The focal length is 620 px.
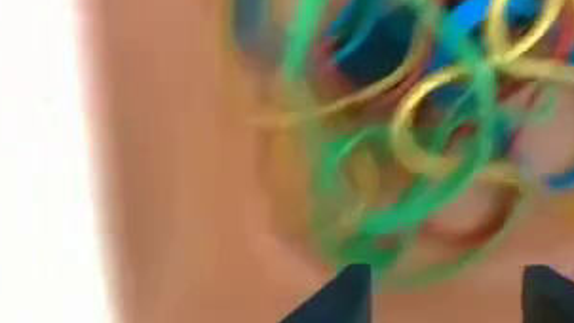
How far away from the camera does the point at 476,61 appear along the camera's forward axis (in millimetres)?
137

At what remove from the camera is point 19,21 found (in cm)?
17.3

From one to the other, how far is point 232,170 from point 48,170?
0.050 metres

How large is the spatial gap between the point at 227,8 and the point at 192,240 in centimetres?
6.5

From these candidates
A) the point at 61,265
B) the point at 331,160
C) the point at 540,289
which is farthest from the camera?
the point at 61,265

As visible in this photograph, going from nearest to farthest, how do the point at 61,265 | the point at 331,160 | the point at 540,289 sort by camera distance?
the point at 540,289
the point at 331,160
the point at 61,265

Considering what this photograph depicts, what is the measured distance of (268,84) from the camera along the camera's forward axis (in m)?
0.168

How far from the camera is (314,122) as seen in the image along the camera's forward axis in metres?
0.159

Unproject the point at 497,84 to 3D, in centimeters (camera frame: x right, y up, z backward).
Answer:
(4.9, 1.8, -14.0)

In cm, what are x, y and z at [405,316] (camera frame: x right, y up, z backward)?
(3.5, -4.5, -17.6)

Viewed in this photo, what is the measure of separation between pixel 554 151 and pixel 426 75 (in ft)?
0.178

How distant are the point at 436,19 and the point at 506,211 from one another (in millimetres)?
64

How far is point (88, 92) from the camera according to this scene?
6.89 inches

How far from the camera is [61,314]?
0.603 feet

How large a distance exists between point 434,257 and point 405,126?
0.158ft

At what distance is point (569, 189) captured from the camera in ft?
0.553

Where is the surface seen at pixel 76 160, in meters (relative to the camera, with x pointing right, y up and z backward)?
(-0.057, 0.000, -0.178)

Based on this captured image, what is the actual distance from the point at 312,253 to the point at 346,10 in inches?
2.69

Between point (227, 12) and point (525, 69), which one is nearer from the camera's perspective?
point (525, 69)

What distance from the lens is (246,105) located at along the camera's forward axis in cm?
17.1

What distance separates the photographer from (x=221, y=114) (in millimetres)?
174

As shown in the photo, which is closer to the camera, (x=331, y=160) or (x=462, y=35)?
(x=462, y=35)

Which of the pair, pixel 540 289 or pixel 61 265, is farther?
pixel 61 265
